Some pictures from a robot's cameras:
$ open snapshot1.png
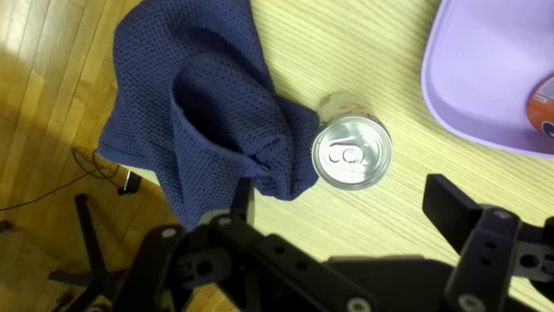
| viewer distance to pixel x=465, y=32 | 26.4 cm |
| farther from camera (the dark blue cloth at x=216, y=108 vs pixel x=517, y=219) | the dark blue cloth at x=216, y=108 |
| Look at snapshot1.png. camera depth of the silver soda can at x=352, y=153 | 21.1 cm |
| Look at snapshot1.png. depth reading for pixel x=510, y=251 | 9.1 cm |
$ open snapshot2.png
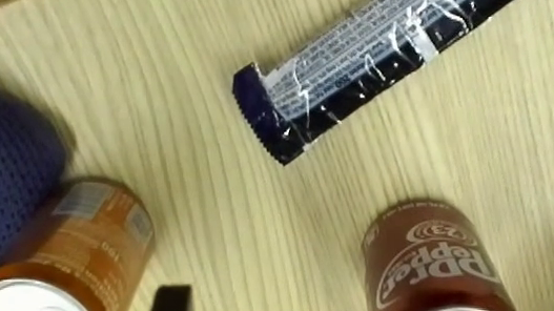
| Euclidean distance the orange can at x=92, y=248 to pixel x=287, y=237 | 10.6 cm |
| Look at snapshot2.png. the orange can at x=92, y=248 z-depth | 29.9 cm |
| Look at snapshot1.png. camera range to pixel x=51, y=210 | 134.2 cm |
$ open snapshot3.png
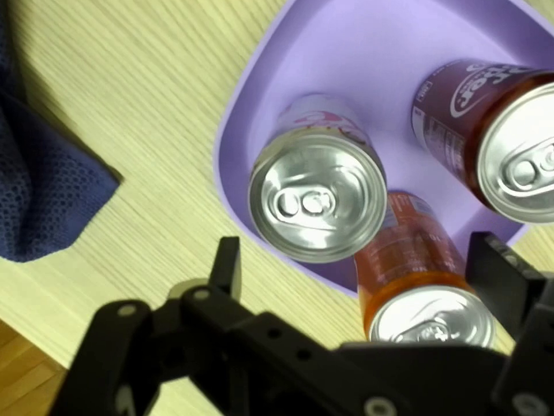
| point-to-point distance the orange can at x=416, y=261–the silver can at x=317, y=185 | 6.3 cm |
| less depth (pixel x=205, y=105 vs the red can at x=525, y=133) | the red can at x=525, y=133 |
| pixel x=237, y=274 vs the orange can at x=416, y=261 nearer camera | pixel x=237, y=274 |
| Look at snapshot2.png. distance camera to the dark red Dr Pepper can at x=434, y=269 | 28.9 cm |
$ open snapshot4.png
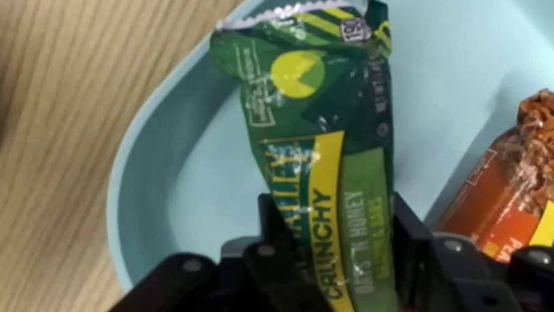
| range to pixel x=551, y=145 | 16.8 cm |
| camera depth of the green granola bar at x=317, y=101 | 12.3 cm |
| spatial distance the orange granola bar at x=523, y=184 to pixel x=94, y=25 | 15.3 cm |
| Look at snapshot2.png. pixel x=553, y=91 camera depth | 34.5 cm |
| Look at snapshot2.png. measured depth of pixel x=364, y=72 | 32.7 cm |
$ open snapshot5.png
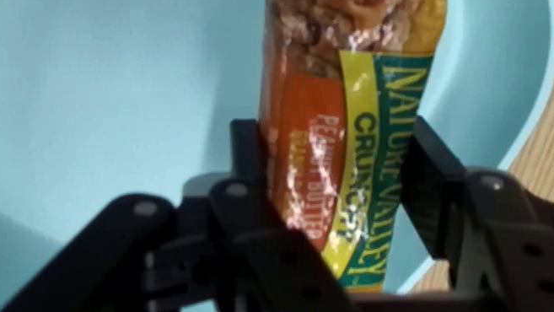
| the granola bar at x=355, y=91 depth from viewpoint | 14.3 cm |
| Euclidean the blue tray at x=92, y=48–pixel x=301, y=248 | 11.7 cm |
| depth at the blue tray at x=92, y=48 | 18.9 cm |
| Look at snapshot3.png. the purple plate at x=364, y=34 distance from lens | 23.6 cm |
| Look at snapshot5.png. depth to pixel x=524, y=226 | 11.3 cm |
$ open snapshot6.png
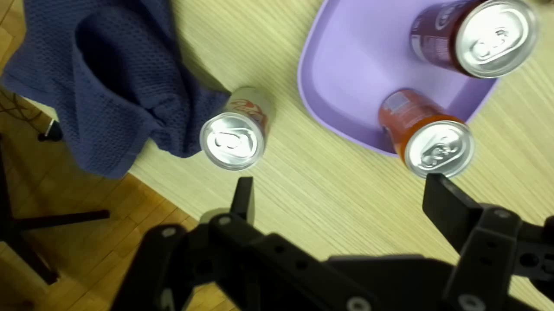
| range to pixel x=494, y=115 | 34.1 cm |
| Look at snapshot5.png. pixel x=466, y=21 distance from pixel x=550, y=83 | 3.3 cm |
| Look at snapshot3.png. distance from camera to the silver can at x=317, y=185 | 15.8 cm |
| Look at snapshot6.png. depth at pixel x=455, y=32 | 22.4 cm |
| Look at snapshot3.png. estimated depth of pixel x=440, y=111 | 19.8 cm |
